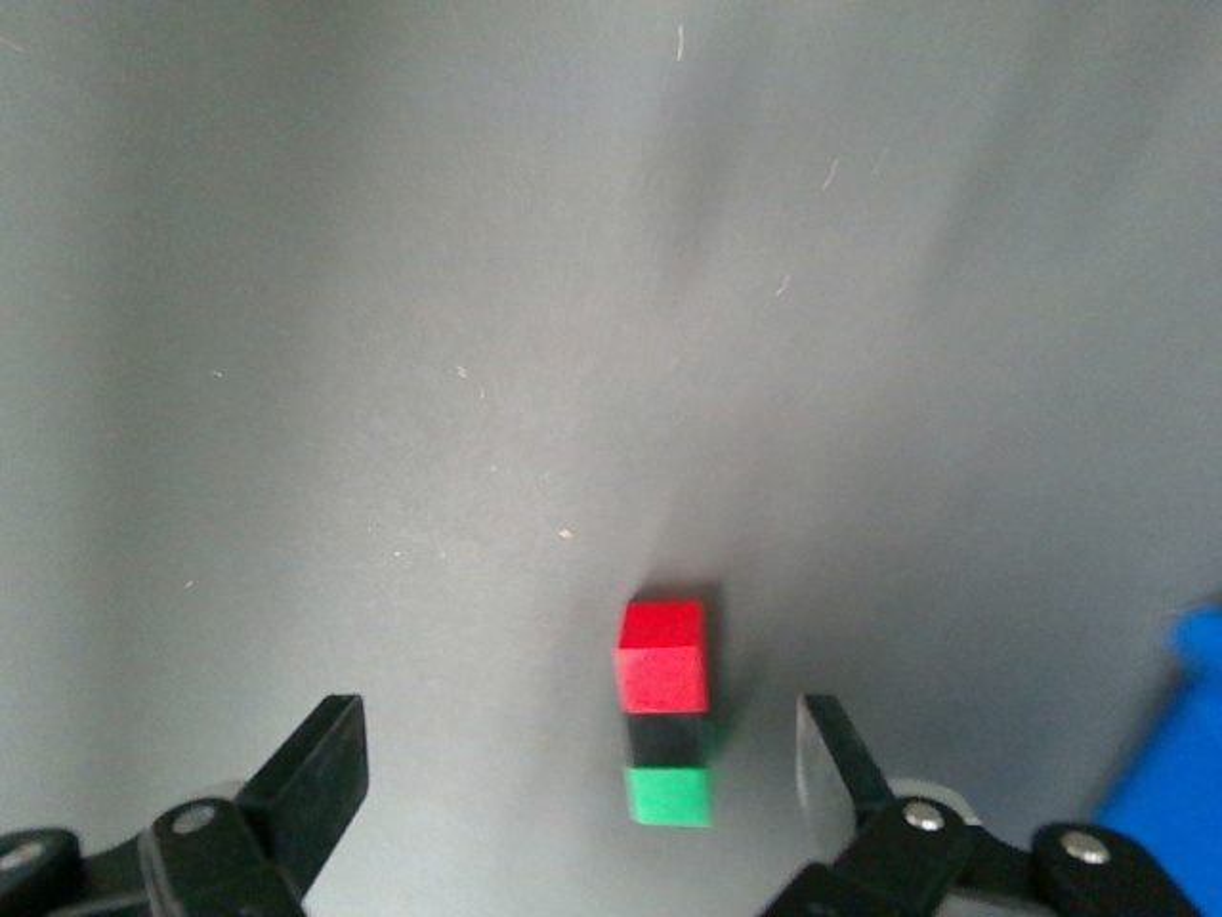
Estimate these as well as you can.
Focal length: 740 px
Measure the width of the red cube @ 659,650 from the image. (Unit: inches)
1.4
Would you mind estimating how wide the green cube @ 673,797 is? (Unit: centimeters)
3.7
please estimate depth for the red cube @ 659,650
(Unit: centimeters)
30.4
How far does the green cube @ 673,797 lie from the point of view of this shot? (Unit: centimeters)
33.7
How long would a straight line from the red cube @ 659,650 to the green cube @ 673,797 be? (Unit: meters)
0.083
